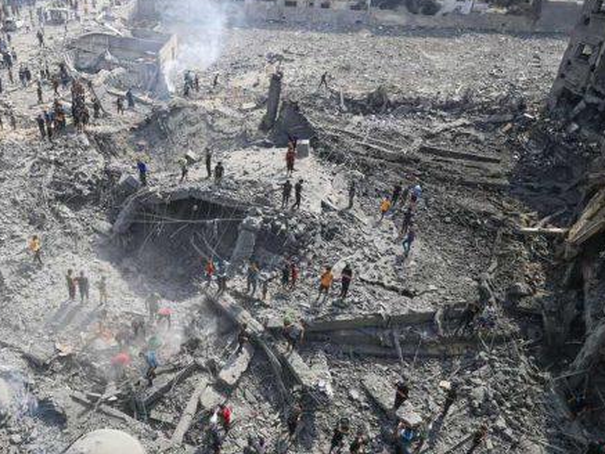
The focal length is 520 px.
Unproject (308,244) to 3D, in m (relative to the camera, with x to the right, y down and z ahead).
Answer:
(0.14, 0.60, 17.89)

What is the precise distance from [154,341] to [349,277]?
6.05m

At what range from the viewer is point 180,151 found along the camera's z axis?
25.8 metres

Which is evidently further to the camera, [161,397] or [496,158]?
[496,158]

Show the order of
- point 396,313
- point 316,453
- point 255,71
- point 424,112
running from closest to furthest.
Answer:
point 316,453
point 396,313
point 424,112
point 255,71

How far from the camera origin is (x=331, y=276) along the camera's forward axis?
1600 centimetres

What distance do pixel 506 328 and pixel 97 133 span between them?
65.2ft

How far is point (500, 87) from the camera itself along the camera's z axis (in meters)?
36.8

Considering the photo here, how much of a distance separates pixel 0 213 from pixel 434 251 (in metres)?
16.0

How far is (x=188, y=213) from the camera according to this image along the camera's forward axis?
2000 cm

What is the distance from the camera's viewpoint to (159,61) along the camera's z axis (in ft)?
115

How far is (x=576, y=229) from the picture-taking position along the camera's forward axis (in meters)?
19.4

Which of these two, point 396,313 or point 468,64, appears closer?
point 396,313

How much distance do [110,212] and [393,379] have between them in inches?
500

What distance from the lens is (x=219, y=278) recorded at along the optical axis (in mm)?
15919

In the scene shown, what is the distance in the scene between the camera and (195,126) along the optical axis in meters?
26.8

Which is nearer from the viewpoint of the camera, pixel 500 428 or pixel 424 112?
pixel 500 428

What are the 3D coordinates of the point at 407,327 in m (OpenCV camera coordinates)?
(3.12, 3.04, 16.01)

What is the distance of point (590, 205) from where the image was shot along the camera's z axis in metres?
20.1

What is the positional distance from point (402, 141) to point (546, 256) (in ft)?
32.0

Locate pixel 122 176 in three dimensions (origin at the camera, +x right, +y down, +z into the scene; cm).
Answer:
(-743, -208, 2080)

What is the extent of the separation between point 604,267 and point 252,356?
11673 mm

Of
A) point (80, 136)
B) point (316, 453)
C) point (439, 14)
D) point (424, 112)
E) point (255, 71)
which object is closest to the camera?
point (316, 453)
